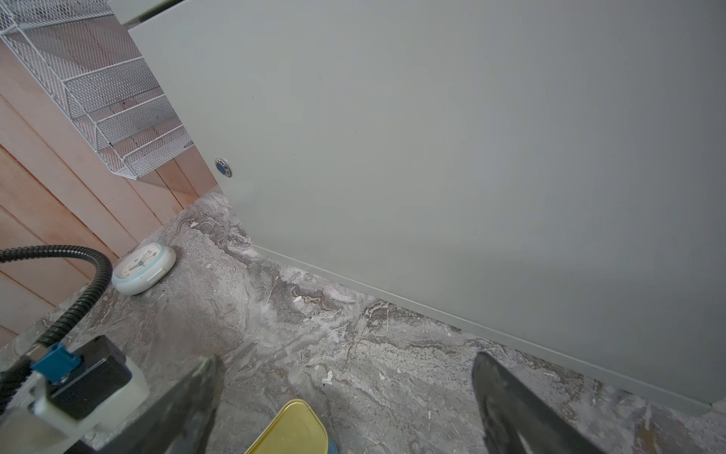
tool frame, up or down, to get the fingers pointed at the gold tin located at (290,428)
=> You'd move down.
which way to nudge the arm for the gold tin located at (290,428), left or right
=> Pretty sure it's left.
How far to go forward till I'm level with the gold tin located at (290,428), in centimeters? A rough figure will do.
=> Still 6 cm.
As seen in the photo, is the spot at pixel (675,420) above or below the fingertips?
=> The spot at pixel (675,420) appears below the fingertips in the photo.
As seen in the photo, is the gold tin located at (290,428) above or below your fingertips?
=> In the photo, the gold tin located at (290,428) is below the fingertips.
